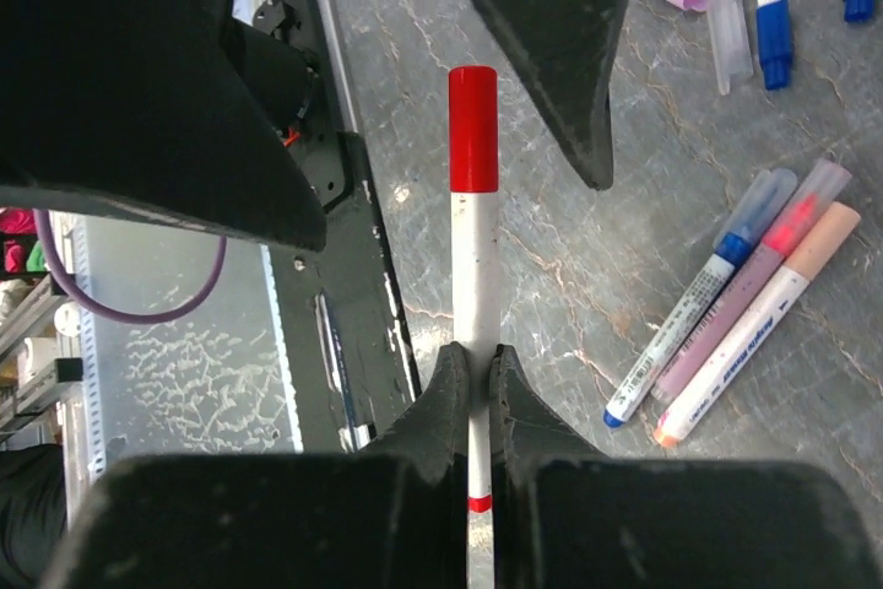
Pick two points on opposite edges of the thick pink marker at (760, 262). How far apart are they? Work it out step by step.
Actual size ≈ 11.8 cm
Edges: (655, 395), (838, 165)
Size in pixels = √((838 - 655)² + (395 - 165)²) = 294 px
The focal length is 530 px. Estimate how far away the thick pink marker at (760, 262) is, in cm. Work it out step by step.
Distance from the camera = focal length × actual size / size in pixels = 530 × 11.8 / 294 = 21.3 cm
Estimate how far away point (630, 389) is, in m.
0.24
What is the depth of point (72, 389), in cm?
62.8
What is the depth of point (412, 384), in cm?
33.3
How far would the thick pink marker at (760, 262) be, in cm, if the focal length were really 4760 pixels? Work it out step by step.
Distance from the camera = focal length × actual size / size in pixels = 4760 × 11.8 / 294 = 191.0 cm
